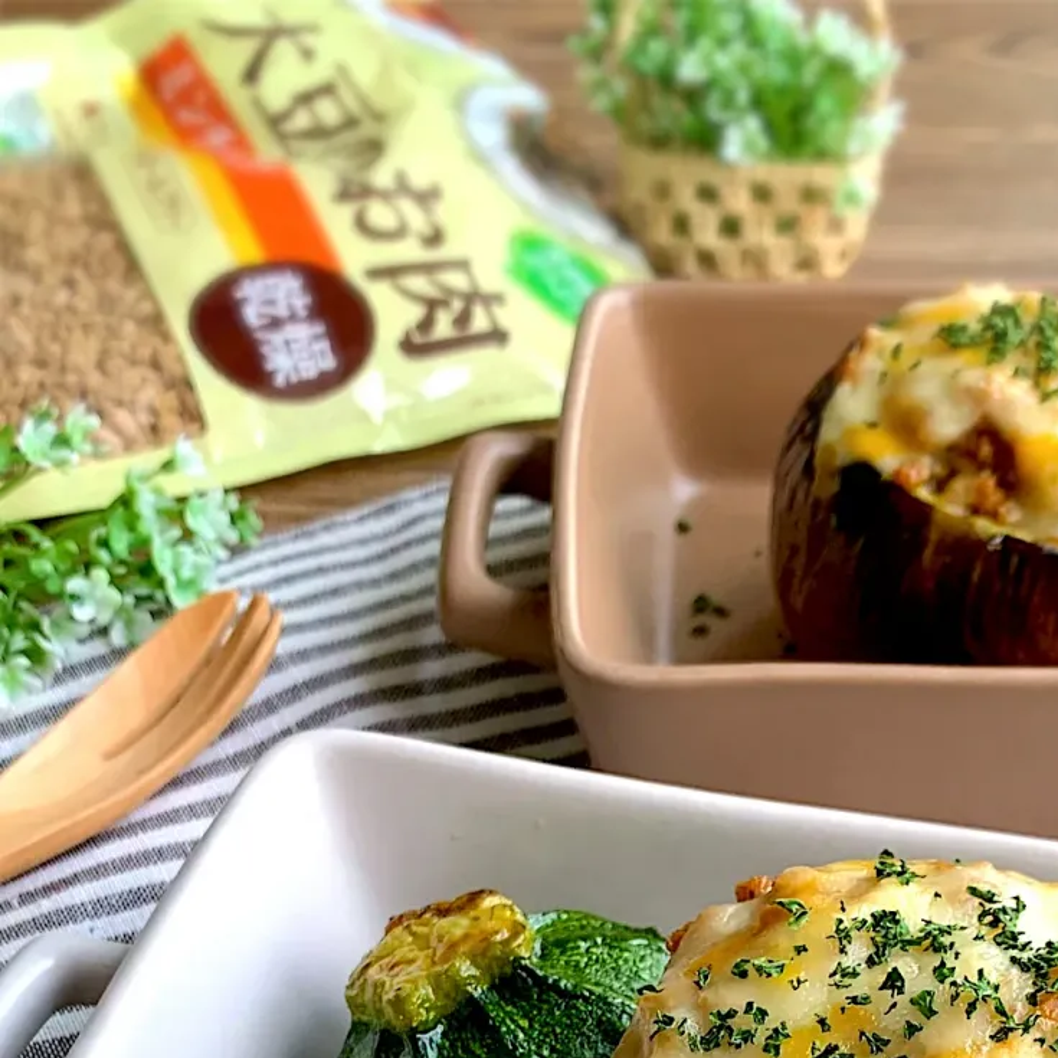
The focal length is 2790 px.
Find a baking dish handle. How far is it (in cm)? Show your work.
Location: (469, 537)
Opposite edges: (490, 652), (500, 429)
Size in the image = sqrt((500 - 490)^2 + (652 - 429)^2) = 223 px
True size: about 4.5 cm
Depth = focal length * true size / size in the image = 2790 * 4.5 / 223 = 56.3 cm
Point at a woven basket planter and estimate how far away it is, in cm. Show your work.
Location: (747, 215)
Opposite edges: (619, 208), (868, 222)
Size in the image = sqrt((868 - 619)^2 + (222 - 208)^2) = 249 px
True size: about 6.2 cm
Depth = focal length * true size / size in the image = 2790 * 6.2 / 249 = 69.5 cm
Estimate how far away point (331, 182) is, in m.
0.704
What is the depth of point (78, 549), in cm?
59.0
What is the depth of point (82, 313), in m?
0.666
